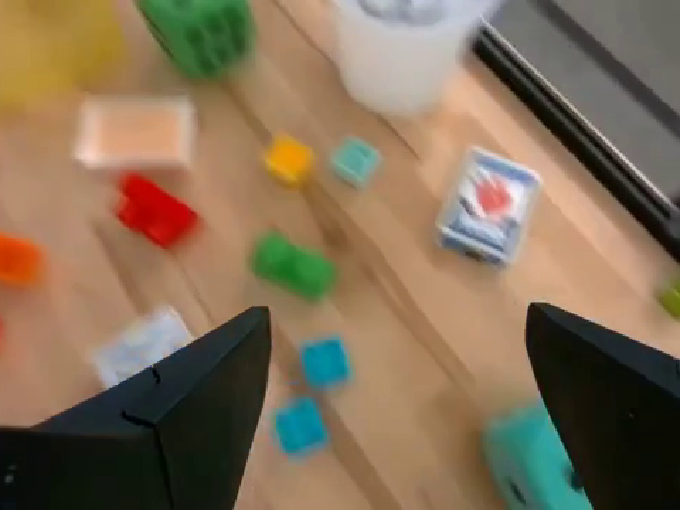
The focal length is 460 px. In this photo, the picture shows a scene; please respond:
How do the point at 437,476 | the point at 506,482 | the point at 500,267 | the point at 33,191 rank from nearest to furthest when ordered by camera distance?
the point at 506,482
the point at 437,476
the point at 500,267
the point at 33,191

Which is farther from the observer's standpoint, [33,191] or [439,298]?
[33,191]

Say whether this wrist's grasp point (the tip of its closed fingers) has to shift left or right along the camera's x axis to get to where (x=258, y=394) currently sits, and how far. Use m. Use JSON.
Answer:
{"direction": "left", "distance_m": 0.033}

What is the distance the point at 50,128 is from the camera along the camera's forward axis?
43.5cm

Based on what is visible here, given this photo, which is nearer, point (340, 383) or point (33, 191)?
point (340, 383)

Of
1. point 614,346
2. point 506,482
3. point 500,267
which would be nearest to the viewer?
point 614,346

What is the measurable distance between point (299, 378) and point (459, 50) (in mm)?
290

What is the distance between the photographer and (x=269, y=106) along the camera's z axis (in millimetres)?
446

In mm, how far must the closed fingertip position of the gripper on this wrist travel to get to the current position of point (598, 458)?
45

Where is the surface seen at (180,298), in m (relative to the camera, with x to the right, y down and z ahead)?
(-0.127, 0.035, 0.378)

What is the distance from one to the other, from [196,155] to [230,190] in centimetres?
4.9

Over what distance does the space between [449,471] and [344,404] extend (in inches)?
3.53

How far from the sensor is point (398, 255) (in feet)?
1.286

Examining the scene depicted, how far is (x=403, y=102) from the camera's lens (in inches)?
16.63

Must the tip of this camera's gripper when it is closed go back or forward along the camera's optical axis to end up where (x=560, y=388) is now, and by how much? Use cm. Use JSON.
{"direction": "back", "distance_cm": 1.9}

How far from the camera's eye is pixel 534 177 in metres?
0.400

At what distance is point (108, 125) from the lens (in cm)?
41.3

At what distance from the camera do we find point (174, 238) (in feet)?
1.257

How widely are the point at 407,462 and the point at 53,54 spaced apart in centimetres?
47.4

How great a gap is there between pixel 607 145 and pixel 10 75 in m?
0.552

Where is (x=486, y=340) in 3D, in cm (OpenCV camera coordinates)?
(11.8, 6.9, 36.7)

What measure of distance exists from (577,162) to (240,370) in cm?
43.3

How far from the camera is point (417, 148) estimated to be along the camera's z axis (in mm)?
431

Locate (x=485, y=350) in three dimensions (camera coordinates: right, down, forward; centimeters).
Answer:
(11.6, 7.6, 36.4)

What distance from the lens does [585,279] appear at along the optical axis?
386 mm

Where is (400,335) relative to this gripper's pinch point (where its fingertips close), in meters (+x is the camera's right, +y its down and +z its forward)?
(0.032, 0.046, 0.259)

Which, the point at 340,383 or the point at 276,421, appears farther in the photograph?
the point at 340,383
